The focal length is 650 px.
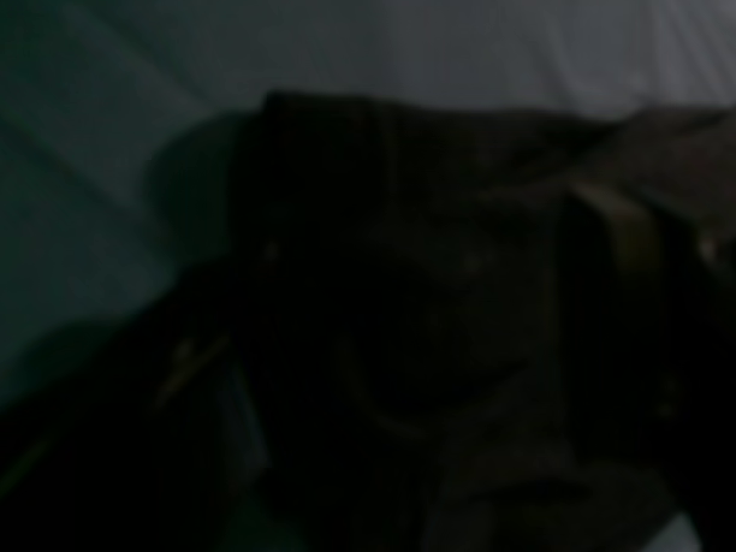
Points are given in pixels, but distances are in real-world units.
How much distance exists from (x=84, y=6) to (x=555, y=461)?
0.17 metres

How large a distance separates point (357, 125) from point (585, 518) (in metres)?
0.15

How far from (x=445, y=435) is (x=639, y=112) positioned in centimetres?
14.7

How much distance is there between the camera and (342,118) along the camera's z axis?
0.15 metres

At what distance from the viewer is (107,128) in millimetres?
138

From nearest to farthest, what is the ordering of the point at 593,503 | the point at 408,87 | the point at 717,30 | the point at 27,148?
1. the point at 27,148
2. the point at 408,87
3. the point at 593,503
4. the point at 717,30

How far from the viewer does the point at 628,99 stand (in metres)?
0.23

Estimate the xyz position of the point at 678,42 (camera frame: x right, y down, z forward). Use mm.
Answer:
(127, -95, 252)

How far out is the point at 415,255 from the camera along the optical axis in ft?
0.54

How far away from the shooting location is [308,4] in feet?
0.53

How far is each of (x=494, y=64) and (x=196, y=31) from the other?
9.0 centimetres

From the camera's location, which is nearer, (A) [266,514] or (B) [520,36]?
(A) [266,514]

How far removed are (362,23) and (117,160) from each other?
7.0cm

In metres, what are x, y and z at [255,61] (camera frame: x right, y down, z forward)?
(-0.024, -0.048, 0.155)

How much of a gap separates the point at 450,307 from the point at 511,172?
50 millimetres

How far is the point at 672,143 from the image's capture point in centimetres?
23.9

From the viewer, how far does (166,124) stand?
144 millimetres

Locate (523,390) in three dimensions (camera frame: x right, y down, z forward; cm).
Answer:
(4.8, 3.5, 19.6)

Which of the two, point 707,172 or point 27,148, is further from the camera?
point 707,172

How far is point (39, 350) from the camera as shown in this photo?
0.437ft

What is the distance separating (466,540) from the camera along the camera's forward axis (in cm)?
18.9

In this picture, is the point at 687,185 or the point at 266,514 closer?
the point at 266,514

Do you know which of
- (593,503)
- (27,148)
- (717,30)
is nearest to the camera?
(27,148)
